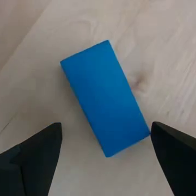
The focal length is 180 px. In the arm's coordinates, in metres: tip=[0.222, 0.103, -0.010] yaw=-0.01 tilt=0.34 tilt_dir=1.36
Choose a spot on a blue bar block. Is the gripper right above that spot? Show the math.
Blue bar block: pixel (103, 98)
Going straight down, the gripper lands at: (105, 129)
Offset right in the image ≈ -0.003 m
Offset up in the image ≈ 0.019 m
Image right, in the arm's axes = (cos(yaw), sin(yaw)) = (cos(-0.01), sin(-0.01)) = (1.000, -0.010)
Image up, in the arm's axes = (-sin(yaw), cos(yaw)) = (0.010, 1.000)
Move = offset right × image right + offset up × image up = -0.003 × (1.000, -0.010) + 0.019 × (0.010, 1.000) = (-0.003, 0.019) m
New position = tip + move = (0.222, 0.103) + (-0.003, 0.019) = (0.219, 0.122) m
Distance to move = √((-0.003)² + 0.019²) = 0.019 m
Lined up (within 0.02 m)? 0.019 < 0.02, so yes
